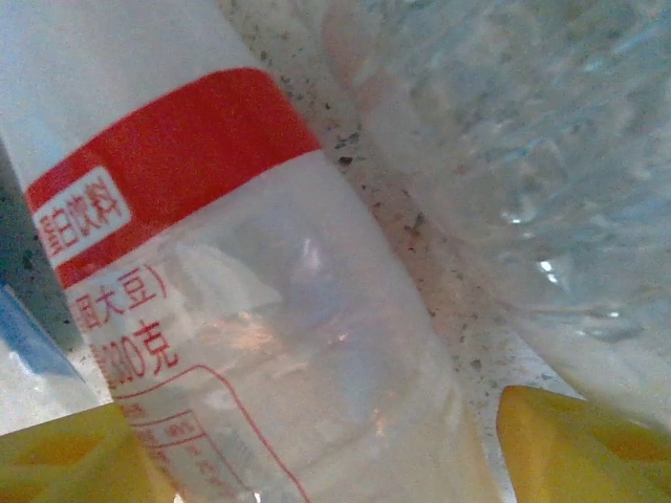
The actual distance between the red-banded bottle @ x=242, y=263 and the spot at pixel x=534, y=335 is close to 8.4 cm.
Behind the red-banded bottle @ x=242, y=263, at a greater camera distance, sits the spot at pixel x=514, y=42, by 2.2 cm.
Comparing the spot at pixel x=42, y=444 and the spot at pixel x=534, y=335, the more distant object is the spot at pixel x=534, y=335.
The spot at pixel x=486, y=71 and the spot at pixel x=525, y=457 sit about 7.7 cm from each other.
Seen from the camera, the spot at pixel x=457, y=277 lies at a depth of 10.1 cm.
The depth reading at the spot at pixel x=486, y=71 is 8.2 cm.
